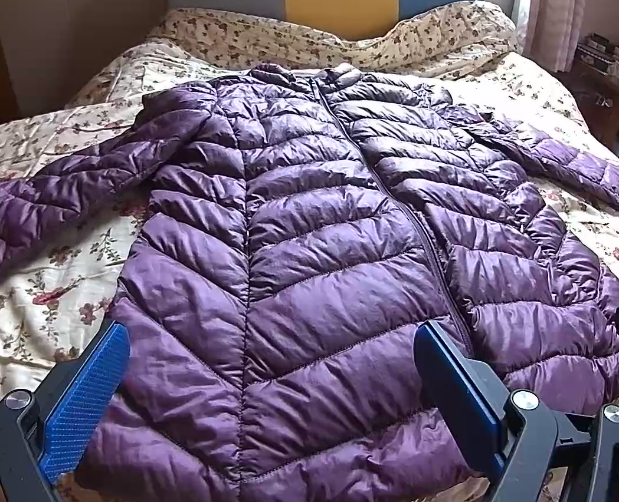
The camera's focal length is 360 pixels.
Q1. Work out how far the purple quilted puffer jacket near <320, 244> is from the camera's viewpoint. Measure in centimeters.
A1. 27.5 cm

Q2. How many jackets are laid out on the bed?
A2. Just one.

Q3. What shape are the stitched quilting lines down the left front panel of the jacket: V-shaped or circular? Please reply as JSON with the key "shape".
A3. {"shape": "V-shaped"}

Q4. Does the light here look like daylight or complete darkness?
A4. It looks like daylight.

